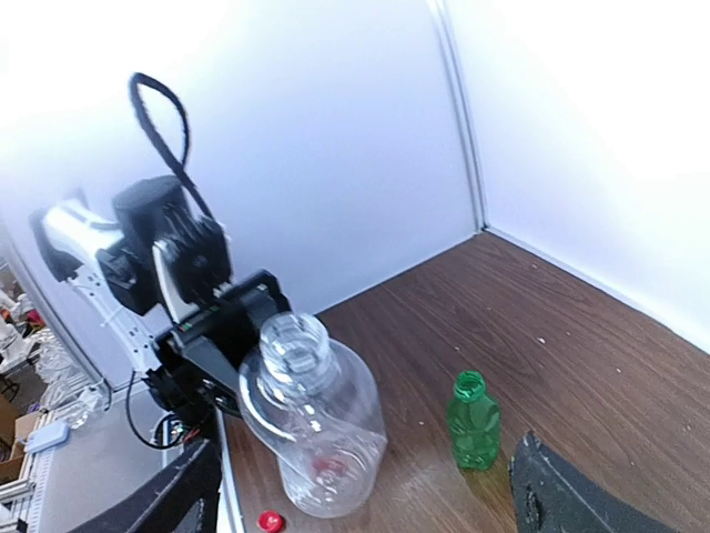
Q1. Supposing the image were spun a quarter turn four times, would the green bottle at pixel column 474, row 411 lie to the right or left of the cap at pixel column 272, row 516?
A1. Right.

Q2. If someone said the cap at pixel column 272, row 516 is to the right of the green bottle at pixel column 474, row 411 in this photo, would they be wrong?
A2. Yes.

